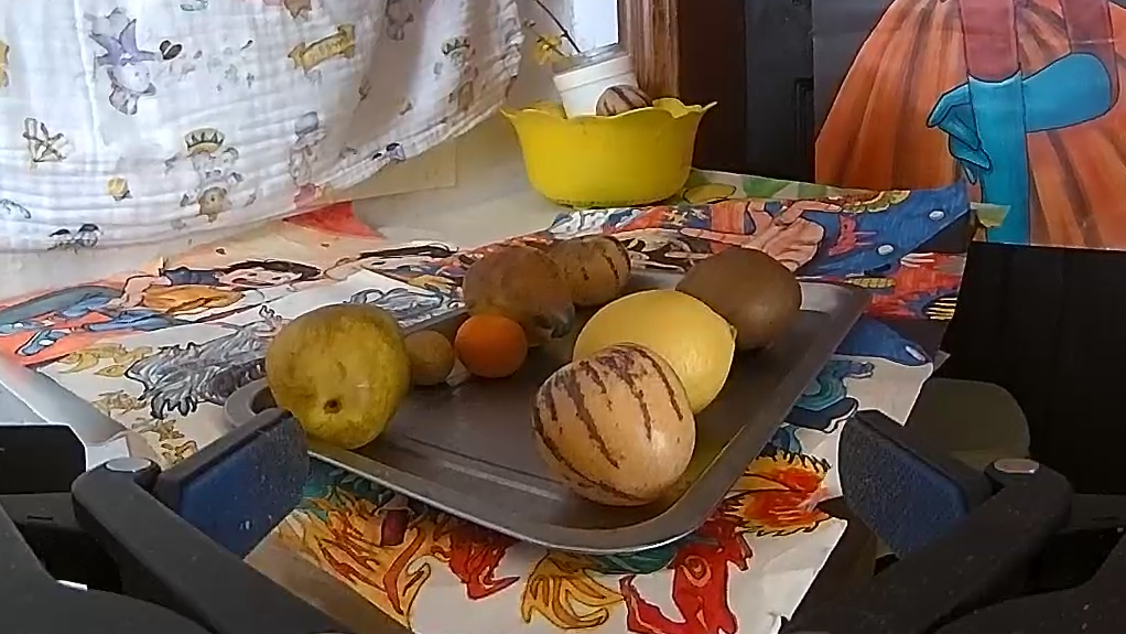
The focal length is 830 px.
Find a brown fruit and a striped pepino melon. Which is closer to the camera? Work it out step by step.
Brown fruit: at (510, 282), depth ≈ 39.8 cm
Striped pepino melon: at (615, 426), depth ≈ 24.3 cm
Comparison: 24.3 < 39.8
Closer: striped pepino melon
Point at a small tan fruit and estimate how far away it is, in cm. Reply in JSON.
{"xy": [596, 267], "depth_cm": 48.2}
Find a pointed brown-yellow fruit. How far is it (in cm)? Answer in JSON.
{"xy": [339, 366], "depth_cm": 28.8}
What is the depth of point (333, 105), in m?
0.658
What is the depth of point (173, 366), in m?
0.346
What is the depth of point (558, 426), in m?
0.248
